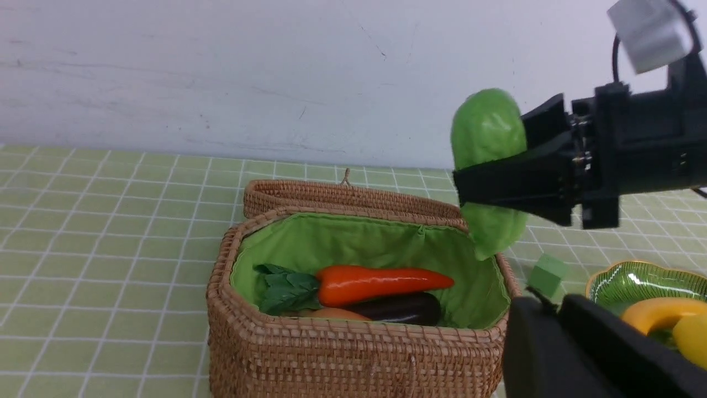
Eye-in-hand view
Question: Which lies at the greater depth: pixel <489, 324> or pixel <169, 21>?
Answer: Pixel <169, 21>.

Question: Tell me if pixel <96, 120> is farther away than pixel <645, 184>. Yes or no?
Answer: yes

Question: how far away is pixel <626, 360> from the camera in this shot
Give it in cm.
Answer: It's 8.9 centimetres away.

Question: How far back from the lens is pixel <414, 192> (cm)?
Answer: Roughly 77.6 centimetres from the viewpoint.

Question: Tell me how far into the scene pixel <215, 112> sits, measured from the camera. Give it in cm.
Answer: Somewhere near 72.4 centimetres.

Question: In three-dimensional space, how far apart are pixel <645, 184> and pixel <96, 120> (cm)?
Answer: I'd say 68.1 centimetres.

